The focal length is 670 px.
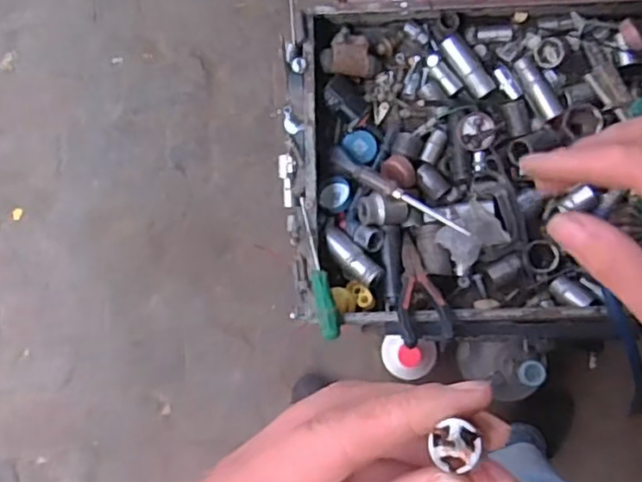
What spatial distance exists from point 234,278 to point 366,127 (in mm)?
728

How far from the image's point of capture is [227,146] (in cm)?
143.3

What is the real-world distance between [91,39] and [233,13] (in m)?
0.330

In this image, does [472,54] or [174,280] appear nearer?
[472,54]

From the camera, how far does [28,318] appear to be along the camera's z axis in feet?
4.794

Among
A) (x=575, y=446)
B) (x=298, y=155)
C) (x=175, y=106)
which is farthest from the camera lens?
(x=175, y=106)

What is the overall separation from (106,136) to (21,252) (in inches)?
12.63

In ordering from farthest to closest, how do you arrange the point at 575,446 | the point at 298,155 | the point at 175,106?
1. the point at 175,106
2. the point at 575,446
3. the point at 298,155

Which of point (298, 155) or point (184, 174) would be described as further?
point (184, 174)

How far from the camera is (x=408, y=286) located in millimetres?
681

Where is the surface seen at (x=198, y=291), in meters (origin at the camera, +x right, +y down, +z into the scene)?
(-0.258, 0.108, 1.424)

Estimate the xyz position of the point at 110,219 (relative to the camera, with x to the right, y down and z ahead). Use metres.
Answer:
(-0.450, -0.046, 1.444)

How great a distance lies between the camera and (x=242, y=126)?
1.422 meters

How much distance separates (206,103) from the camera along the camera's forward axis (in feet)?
4.780

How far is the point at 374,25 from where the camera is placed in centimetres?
74.7

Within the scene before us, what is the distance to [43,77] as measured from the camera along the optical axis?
151.4 cm

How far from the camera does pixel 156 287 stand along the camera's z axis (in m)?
1.437

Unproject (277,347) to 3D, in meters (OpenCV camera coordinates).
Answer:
(-0.089, 0.218, 1.370)

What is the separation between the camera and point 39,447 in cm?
141.2

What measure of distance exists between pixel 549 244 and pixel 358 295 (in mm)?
206

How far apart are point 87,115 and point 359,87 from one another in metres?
0.937

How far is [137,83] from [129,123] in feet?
0.298

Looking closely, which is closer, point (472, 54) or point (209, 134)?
point (472, 54)
